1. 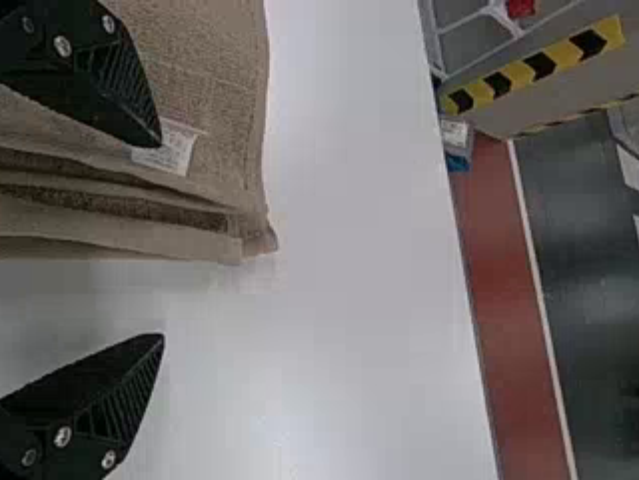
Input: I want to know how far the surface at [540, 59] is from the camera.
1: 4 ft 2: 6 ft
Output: 2: 6 ft
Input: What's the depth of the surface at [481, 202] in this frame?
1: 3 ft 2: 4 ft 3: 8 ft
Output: 3: 8 ft
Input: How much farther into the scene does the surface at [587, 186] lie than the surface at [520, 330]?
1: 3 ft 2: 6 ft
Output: 2: 6 ft
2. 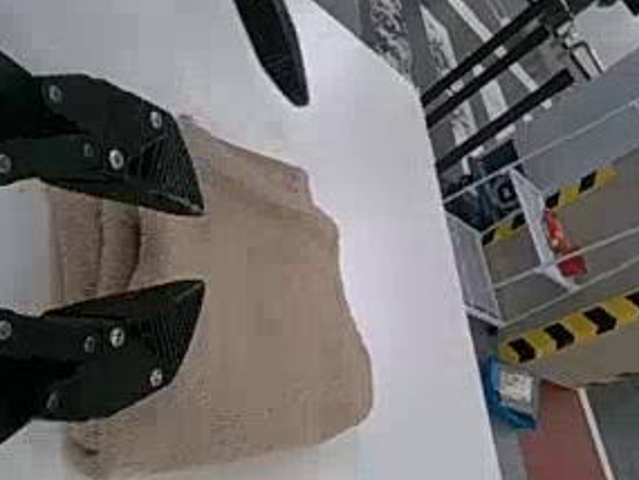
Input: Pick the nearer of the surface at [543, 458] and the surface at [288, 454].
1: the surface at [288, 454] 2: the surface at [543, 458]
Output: 1: the surface at [288, 454]
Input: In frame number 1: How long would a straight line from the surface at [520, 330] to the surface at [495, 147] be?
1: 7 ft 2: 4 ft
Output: 2: 4 ft
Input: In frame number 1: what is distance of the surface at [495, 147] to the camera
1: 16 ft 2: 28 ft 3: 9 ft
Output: 3: 9 ft
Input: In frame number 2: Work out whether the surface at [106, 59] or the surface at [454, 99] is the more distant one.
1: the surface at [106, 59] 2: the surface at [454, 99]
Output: 2: the surface at [454, 99]
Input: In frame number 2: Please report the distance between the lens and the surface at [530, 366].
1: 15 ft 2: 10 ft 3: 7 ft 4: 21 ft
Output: 3: 7 ft
